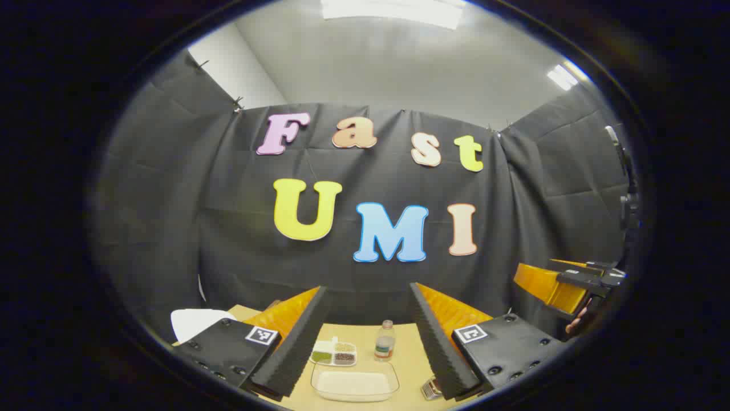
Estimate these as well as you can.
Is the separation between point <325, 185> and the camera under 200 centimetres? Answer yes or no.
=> yes
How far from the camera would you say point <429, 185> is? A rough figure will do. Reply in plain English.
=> The distance between the lens and point <429, 185> is 92 centimetres.
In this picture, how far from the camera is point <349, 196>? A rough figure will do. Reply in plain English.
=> From the lens, point <349, 196> is about 89 centimetres away.
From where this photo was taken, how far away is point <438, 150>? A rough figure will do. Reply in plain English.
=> The estimated depth of point <438, 150> from the camera is 96 centimetres.
